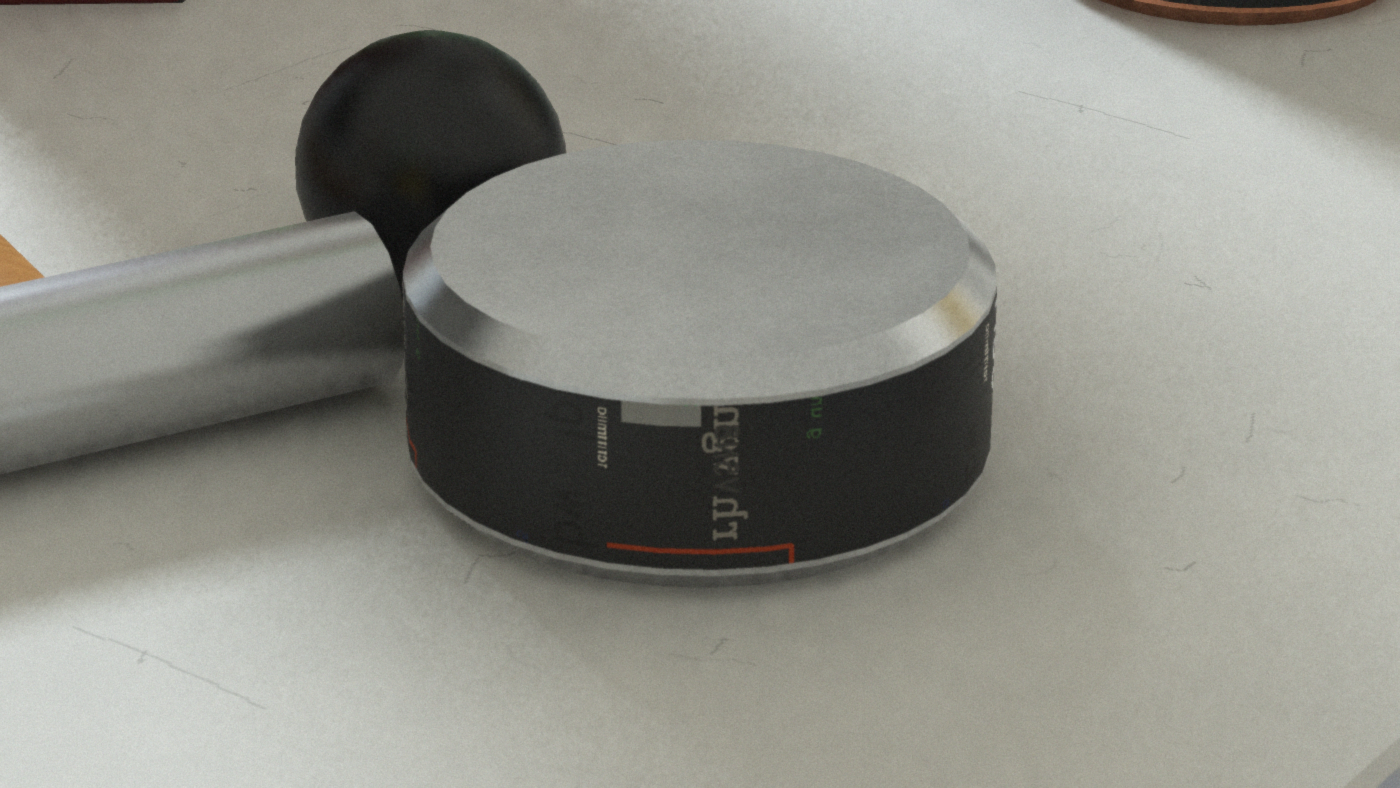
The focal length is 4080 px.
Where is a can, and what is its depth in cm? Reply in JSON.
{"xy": [699, 361], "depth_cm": 54.8}
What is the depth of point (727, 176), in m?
0.605
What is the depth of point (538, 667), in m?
0.544
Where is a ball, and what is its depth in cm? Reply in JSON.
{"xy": [418, 132], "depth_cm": 62.1}
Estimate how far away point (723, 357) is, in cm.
54.9
